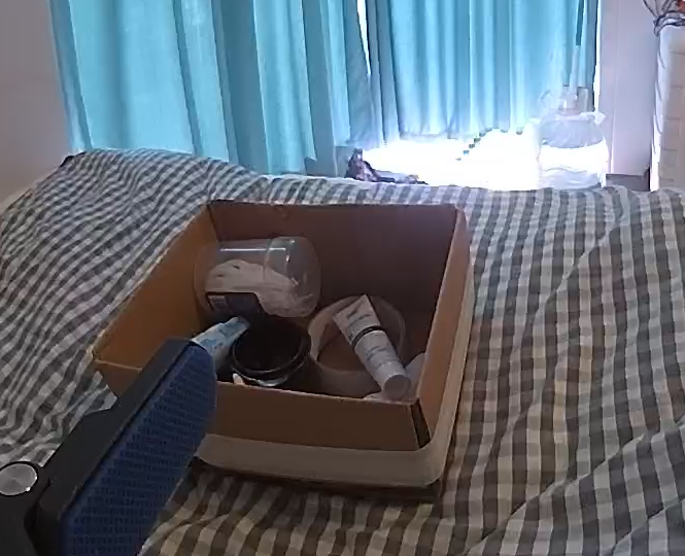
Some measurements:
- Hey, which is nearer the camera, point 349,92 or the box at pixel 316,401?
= box at pixel 316,401
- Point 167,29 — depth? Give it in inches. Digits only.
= 53.0
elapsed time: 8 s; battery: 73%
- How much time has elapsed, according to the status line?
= 8 seconds
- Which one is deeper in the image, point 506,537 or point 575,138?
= point 575,138
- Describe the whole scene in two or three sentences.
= An open cardboard box holding tubes and round containers sits on a checked cloth. Part of a gripper with a blue textured pad reaches in from the lower left. Behind, bright light comes in around blue-green curtains.
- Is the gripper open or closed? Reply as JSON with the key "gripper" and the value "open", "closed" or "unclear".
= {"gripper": "unclear"}
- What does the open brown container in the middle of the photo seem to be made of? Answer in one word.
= Cardboard
